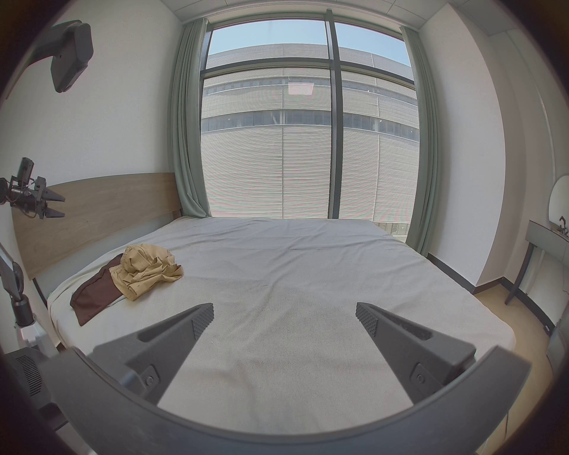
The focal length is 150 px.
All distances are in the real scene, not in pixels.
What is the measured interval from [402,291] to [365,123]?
1515mm

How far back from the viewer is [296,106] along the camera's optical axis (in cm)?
128.4

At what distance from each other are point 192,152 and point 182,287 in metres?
1.324

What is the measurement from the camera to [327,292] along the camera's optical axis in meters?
0.485

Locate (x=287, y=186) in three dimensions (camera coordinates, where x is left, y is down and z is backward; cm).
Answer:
(-3.8, -40.9, -151.7)

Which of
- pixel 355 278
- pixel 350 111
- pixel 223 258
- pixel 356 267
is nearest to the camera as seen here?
pixel 355 278

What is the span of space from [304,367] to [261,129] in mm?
1689

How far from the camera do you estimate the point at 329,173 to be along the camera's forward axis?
4.849ft

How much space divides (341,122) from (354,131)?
0.164m

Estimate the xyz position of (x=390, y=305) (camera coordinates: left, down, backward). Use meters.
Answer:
(-0.336, 0.246, -0.391)

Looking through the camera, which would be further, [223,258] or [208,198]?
[208,198]

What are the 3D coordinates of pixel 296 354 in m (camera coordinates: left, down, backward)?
(-0.028, 0.286, -0.284)

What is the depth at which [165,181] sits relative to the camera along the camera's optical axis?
123.7cm

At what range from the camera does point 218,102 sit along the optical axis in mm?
1248

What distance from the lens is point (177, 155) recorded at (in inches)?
48.64

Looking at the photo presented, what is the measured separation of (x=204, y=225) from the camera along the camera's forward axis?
1194 mm

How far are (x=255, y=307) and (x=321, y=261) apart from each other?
1.236ft

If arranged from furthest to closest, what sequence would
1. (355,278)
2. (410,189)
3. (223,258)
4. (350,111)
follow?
(410,189) > (350,111) > (223,258) > (355,278)

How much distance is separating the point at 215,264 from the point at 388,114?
6.527ft

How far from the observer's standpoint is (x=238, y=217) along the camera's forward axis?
5.216 feet

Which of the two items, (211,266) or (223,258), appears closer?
(211,266)

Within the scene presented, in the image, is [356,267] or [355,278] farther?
[356,267]

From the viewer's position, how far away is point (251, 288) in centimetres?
51.2
